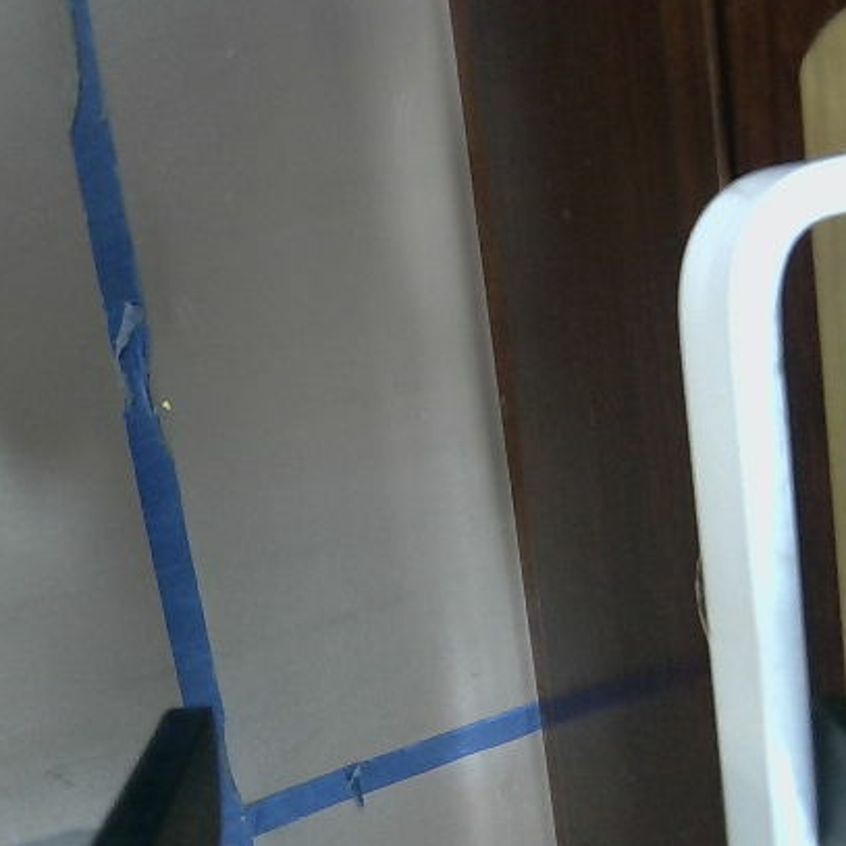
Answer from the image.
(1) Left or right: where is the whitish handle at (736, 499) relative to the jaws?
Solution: right
